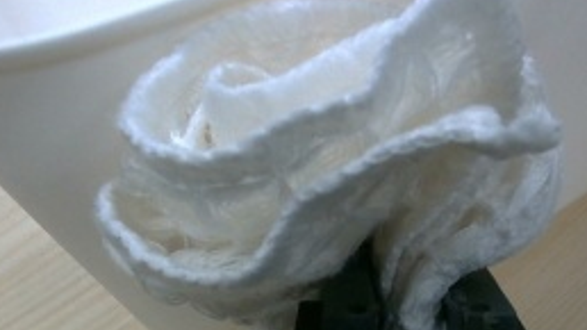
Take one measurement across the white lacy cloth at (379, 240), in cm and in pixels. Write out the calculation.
True span ≈ 7.6 cm
Opposite edges: (105, 240), (531, 240)
Apparent span = 531 - 105 = 426 px
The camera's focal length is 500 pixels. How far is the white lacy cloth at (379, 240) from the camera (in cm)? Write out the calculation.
Depth = focal length × true span / apparent span = 500 × 7.6 / 426 = 8.9 cm
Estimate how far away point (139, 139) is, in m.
0.08
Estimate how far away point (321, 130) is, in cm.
8.3
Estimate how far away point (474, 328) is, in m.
0.08
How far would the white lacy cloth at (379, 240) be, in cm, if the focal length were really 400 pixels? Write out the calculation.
Depth = focal length × true span / apparent span = 400 × 7.6 / 426 = 7.1 cm
